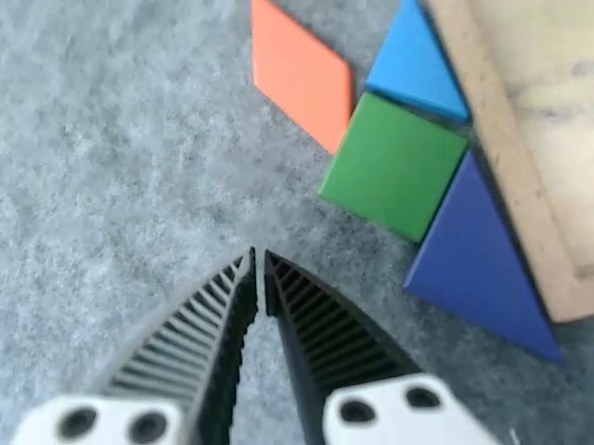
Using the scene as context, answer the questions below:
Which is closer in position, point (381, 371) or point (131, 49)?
point (381, 371)

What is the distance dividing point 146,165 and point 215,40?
0.050 meters

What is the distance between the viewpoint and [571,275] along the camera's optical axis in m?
0.118

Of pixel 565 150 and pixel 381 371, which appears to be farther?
pixel 565 150

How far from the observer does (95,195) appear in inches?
5.94

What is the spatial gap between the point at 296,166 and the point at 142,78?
6.5 centimetres

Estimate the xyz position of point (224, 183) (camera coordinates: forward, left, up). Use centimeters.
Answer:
(14.3, 2.2, 1.3)

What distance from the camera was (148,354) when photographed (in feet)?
0.289

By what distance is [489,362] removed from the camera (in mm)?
126

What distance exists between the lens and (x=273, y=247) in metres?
0.140

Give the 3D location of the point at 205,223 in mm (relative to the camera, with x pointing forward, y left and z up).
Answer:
(144, 28, -1)

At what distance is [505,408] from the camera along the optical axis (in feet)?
0.407

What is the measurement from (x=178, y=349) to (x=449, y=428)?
0.054 metres

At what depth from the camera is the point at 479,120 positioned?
0.404 ft

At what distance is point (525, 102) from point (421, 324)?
73mm

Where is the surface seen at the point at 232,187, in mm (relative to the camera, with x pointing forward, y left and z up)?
(143, 19, 11)

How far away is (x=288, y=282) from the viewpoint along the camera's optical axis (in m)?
0.113

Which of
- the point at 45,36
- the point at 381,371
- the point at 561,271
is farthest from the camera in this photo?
the point at 45,36

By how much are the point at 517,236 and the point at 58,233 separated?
152mm

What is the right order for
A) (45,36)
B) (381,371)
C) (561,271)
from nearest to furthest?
1. (381,371)
2. (561,271)
3. (45,36)

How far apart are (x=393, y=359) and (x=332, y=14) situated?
0.110 metres

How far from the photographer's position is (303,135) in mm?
139
